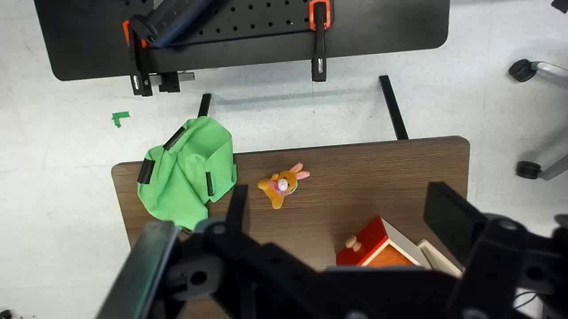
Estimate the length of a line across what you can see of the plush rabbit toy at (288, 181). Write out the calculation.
Actual span ≈ 7.7 cm
Edge pixels: (267, 196), (303, 171)
Span in the image = √((303 - 267)² + (196 - 171)²) = 44 px
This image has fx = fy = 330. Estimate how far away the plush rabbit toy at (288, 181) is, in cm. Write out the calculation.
Distance = focal length · actual span / span in the image = 330 · 7.7 / 44 = 57.8 cm
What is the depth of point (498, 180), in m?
1.263
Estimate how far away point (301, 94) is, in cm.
122.1
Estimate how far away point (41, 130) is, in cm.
138.4
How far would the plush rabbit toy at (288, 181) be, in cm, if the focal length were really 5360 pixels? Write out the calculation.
Distance = focal length · actual span / span in the image = 5360 · 7.7 / 44 = 938.0 cm
